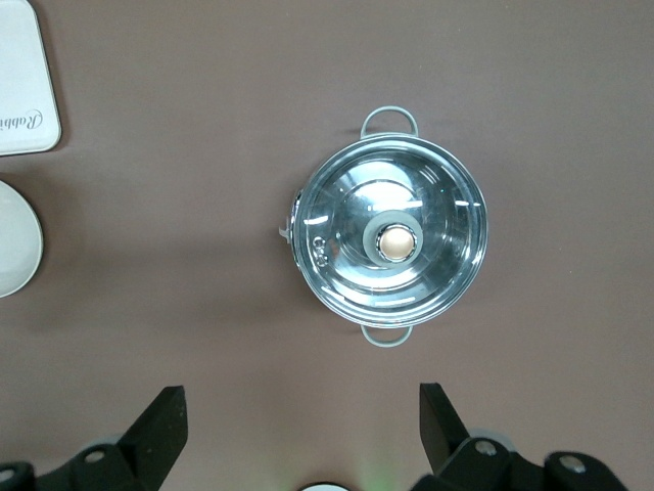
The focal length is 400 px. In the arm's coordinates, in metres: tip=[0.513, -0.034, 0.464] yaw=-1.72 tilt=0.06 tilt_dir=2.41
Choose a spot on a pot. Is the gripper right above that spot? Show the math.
Pot: at (384, 232)
Spot straight below the gripper: (327, 243)
Gap right in the image ≈ 0.066 m
Gap up in the image ≈ 0.030 m
Image right, in the arm's axes = (cos(yaw), sin(yaw)) = (cos(-1.72), sin(-1.72)) = (-0.149, -0.989)
Image up, in the arm's axes = (-sin(yaw), cos(yaw)) = (0.989, -0.149)
Move = gap right × image right + gap up × image up = 0.066 × (-0.149, -0.989) + 0.030 × (0.989, -0.149) = (0.020, -0.070) m
New position = tip + move = (0.513, -0.034) + (0.020, -0.070) = (0.533, -0.104) m
Distance to move = √(0.020² + (-0.070)²) = 0.073 m
Lined up (within 0.02 m)? 0.073 ≥ 0.02, so no
